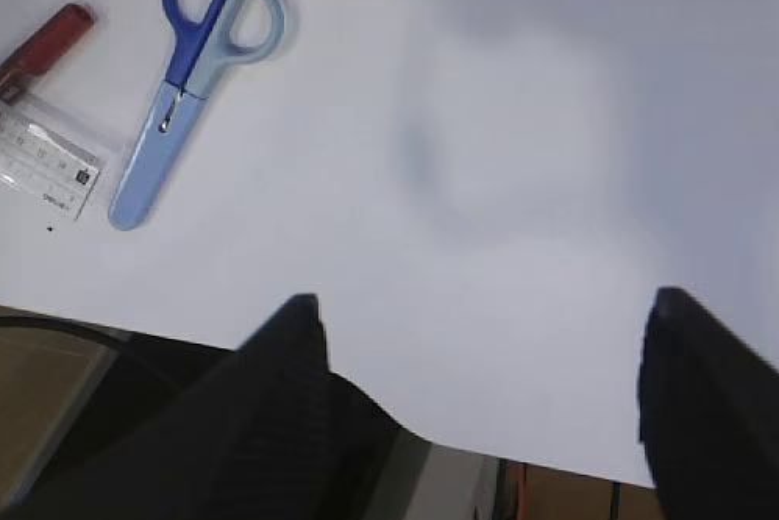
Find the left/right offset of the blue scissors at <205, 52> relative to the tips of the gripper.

10.8 cm left.

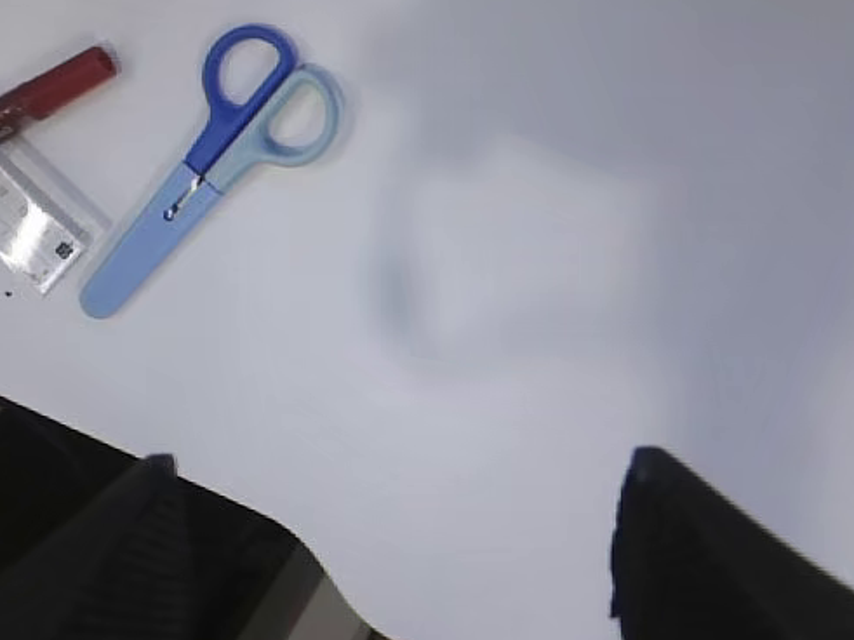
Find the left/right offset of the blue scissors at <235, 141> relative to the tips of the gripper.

5.2 cm left.

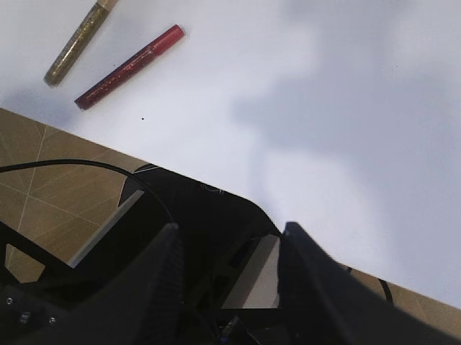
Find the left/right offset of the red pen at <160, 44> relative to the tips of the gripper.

5.9 cm left.

